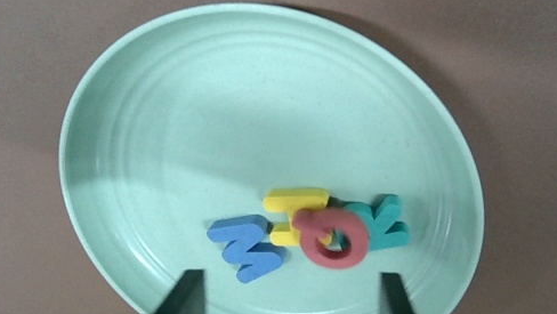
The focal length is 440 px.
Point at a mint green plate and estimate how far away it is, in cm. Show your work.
Position in the image: (225, 106)
Endpoints: (87, 72), (458, 303)
Apparent size = √((458 − 87)² + (303 − 72)²) = 437 px
Actual size ≈ 19.3 cm
Depth = focal length × actual size / apparent size = 440 × 19.3 / 437 = 19.4 cm
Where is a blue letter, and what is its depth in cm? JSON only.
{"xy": [247, 246], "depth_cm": 23.2}
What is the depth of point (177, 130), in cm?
22.0
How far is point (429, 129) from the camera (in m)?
0.19
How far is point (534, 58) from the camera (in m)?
0.18
